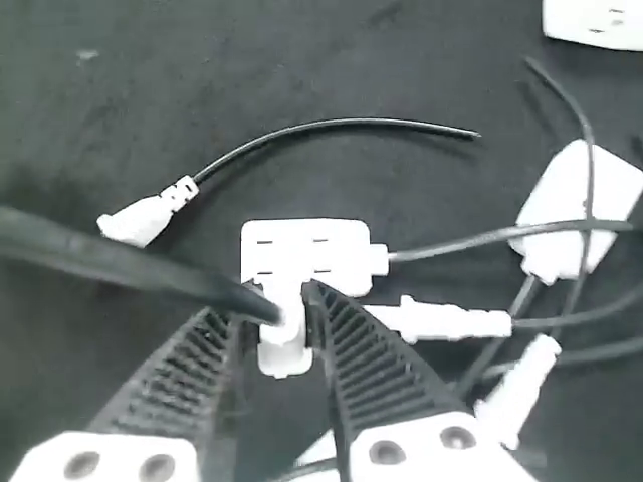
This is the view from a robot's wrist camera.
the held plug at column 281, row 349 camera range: 0.120 m.
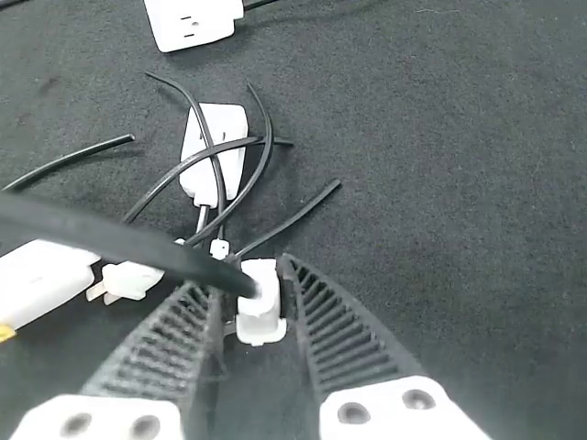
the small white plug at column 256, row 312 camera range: 0.117 m.
